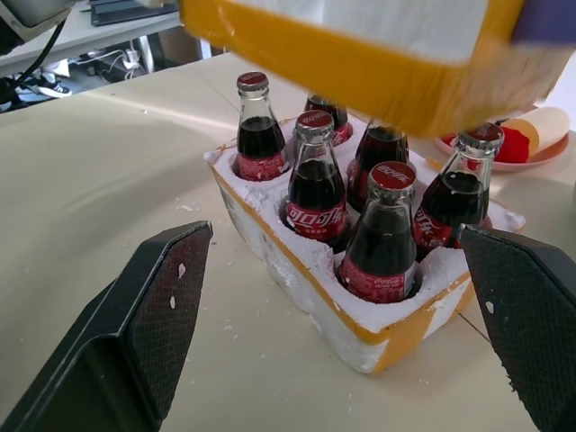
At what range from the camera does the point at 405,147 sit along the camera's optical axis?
313 millimetres

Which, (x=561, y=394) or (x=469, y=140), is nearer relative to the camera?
(x=561, y=394)

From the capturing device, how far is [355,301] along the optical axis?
0.793ft

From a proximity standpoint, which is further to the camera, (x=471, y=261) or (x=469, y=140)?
(x=469, y=140)

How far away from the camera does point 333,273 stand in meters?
0.27

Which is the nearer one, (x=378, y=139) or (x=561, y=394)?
(x=561, y=394)

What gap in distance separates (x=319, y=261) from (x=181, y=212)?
9.59 inches

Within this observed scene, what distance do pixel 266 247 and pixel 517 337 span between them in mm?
266

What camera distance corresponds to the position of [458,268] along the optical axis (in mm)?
259

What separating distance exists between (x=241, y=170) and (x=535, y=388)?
305 mm

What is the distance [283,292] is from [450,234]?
0.17 metres

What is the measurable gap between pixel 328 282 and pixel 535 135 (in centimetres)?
42.7

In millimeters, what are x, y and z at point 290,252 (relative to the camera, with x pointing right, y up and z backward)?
(5, -29, -279)

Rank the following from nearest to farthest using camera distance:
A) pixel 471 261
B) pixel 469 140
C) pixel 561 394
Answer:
1. pixel 561 394
2. pixel 471 261
3. pixel 469 140

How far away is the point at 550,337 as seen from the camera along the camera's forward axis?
6.5 centimetres

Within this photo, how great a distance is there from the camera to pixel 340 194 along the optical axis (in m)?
0.29

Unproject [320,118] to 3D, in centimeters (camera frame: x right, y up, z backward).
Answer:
(2.8, 7.3, -26.6)

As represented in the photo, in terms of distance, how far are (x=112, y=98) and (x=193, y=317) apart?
74.8 cm

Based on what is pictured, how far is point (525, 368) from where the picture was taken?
7.1 cm

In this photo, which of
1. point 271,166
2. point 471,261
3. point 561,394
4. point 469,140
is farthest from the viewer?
point 271,166

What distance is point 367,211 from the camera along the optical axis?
22.7cm

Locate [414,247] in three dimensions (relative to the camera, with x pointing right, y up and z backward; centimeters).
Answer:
(9.0, -2.3, -24.5)

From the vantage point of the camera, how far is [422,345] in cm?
30.9
